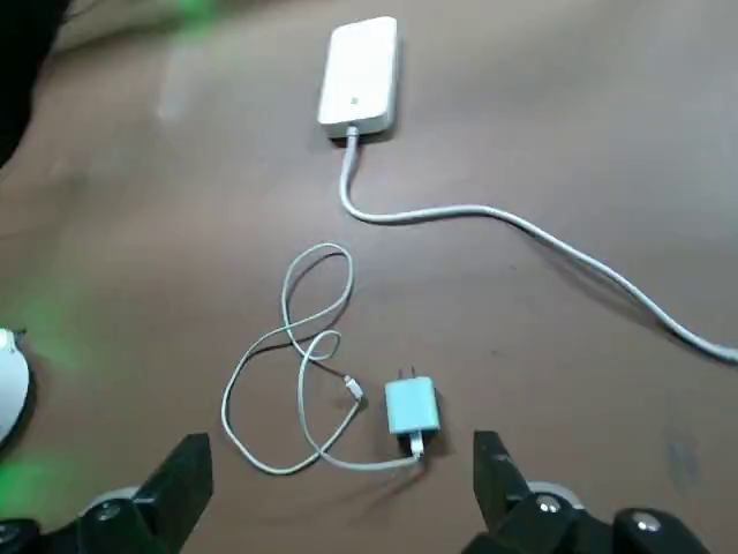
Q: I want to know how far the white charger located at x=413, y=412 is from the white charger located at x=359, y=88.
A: 0.398 meters.
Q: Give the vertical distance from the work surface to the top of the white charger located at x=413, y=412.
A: 0.025 meters.
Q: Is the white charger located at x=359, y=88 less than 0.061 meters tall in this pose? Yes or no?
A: Yes.
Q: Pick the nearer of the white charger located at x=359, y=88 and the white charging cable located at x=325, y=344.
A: The white charging cable.
